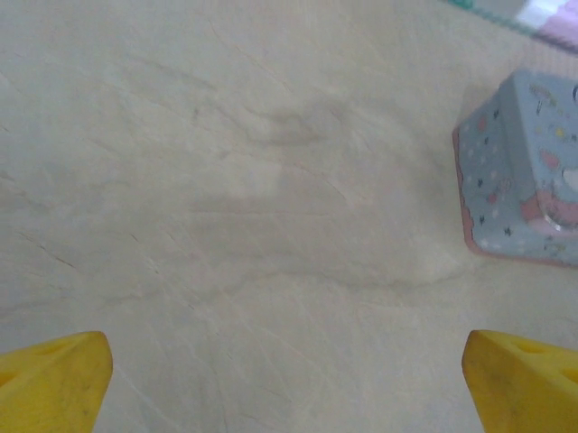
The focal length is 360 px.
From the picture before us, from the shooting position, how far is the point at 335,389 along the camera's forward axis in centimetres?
22.6

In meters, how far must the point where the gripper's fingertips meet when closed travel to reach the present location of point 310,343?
0.15

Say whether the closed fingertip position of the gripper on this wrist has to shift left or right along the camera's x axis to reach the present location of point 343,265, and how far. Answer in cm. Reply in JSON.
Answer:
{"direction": "right", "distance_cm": 4.3}

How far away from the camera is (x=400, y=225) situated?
28.0 cm

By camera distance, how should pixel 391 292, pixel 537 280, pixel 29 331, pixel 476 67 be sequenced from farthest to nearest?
1. pixel 476 67
2. pixel 537 280
3. pixel 391 292
4. pixel 29 331

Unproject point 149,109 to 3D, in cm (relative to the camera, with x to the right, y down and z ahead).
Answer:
(-10.3, -8.3, 27.0)

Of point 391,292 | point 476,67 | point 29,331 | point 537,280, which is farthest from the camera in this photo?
point 476,67

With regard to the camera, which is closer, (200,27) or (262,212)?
(262,212)

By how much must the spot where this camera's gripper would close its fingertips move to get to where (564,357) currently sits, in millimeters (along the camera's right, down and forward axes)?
(58, -6, -19)

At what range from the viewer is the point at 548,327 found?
0.899 ft

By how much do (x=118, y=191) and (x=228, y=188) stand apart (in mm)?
75

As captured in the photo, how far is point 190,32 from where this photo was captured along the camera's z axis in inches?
12.00

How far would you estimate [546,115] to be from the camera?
24.9 cm

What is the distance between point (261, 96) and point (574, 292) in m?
0.31

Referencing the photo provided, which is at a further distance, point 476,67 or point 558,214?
point 476,67

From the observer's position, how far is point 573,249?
0.25 meters

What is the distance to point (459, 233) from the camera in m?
0.29

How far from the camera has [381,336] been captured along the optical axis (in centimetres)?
24.5

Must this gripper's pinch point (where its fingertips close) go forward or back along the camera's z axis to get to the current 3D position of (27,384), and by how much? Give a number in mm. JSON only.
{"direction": "back", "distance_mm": 28}

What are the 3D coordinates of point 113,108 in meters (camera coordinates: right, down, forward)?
(-0.128, -0.082, 0.264)

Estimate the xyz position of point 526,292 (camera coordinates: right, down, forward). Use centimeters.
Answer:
(19.5, 6.0, 28.2)

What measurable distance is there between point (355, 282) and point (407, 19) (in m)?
0.29

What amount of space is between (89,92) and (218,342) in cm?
20.7

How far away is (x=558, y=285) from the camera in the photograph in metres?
0.29

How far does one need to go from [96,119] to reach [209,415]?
21.7 cm

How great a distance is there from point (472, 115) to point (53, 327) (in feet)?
1.13

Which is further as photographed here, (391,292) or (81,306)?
(391,292)
